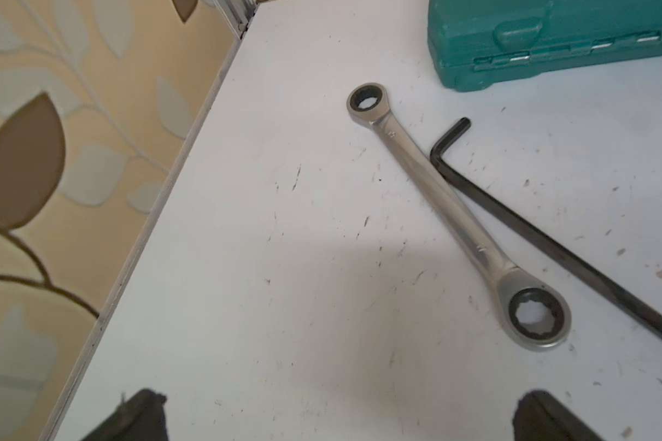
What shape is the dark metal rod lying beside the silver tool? Long and bent, like an L
I'd like the distance from the camera to the wrench at pixel (453, 211). Report lengths in cm. Digits only. 23.7
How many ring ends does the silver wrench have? The silver wrench has two ring ends.
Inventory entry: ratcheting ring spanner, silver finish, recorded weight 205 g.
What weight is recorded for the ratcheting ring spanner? The recorded weight is 205 g.
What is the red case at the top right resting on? The case is teal green, not red, and it is resting on a scuffed white surface.
Determine whether the gripper is lined up with the wrench at pixel (453, 211) to a tolerance of 3.3 cm. nope
